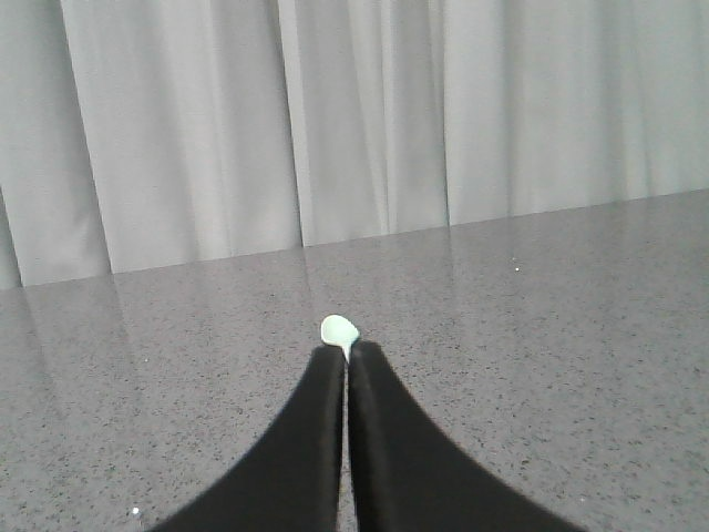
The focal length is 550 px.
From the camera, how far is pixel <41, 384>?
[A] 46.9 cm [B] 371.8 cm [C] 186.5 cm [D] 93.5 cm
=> A
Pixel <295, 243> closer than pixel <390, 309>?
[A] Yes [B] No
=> B
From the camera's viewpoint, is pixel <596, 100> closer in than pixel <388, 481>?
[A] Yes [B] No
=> B
